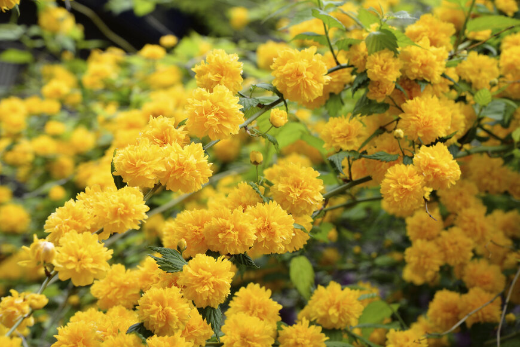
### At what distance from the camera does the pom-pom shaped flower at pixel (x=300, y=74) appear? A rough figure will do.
0.45 m.

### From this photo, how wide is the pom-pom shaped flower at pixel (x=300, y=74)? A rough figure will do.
0.04 m.

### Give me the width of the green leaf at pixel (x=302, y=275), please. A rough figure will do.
0.02 m.

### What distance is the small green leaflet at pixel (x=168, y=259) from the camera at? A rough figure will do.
0.40 m.

